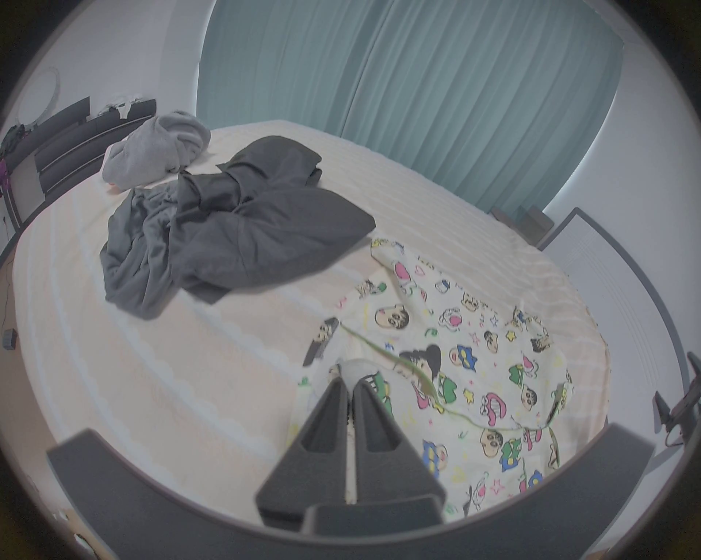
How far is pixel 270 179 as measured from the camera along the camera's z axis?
27.6 centimetres

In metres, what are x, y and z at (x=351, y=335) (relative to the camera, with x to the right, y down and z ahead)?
(0.002, 0.065, 0.215)

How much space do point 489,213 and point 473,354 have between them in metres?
1.553

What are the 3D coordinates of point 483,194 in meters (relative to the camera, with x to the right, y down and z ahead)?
(1.035, -0.659, 1.197)

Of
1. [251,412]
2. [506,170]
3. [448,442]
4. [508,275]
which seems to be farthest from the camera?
[506,170]

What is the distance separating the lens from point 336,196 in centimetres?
28.8

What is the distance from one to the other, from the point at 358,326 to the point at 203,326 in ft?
0.574

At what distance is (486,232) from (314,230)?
0.816 meters

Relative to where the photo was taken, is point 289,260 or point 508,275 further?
point 508,275

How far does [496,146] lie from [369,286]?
1.520 metres

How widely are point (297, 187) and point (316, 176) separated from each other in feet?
0.274

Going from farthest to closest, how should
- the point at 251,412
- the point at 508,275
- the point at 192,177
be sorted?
the point at 508,275, the point at 192,177, the point at 251,412

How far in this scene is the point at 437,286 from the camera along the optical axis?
323mm

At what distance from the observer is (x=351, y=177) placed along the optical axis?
55.1cm

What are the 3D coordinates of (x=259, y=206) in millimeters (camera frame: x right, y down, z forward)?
(-123, -100, 234)

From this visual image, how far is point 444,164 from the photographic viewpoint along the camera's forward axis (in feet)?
3.773

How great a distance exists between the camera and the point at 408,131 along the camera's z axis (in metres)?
1.074

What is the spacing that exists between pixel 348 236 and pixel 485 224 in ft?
2.898

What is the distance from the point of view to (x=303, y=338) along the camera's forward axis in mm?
195

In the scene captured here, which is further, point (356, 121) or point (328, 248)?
point (356, 121)

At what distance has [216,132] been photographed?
0.556 meters

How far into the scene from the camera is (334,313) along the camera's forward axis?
0.227 metres

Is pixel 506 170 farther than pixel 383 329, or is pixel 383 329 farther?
pixel 506 170
